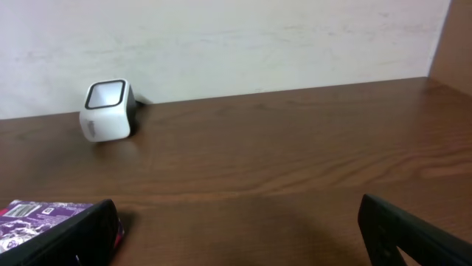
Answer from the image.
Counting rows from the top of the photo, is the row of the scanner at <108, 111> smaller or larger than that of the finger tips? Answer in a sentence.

The row number is smaller for the scanner at <108, 111>.

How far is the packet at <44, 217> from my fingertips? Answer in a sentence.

Distance is 245 millimetres.

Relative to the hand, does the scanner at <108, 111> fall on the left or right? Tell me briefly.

Left!

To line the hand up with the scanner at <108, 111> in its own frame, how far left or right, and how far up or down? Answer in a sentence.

Go 236 millimetres left and 77 millimetres down.

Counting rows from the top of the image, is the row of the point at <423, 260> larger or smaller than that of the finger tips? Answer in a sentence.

The row number is larger for the point at <423, 260>.

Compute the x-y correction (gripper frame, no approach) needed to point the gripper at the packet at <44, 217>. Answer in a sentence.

It's 192 millimetres left and 107 millimetres down in the gripper's frame.

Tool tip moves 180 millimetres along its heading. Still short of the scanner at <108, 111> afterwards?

yep

